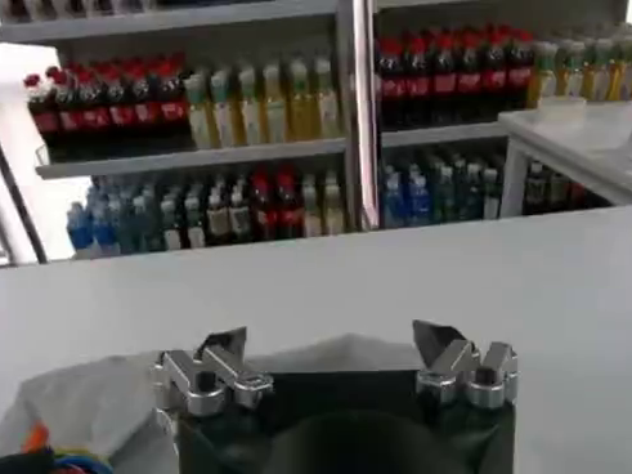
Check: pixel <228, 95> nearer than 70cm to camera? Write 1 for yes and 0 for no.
0
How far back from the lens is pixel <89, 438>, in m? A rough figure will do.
About 0.23m.
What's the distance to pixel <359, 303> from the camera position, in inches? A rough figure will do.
About 15in.
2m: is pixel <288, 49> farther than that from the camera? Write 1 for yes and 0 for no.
0
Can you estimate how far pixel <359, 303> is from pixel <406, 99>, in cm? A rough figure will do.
About 96cm.
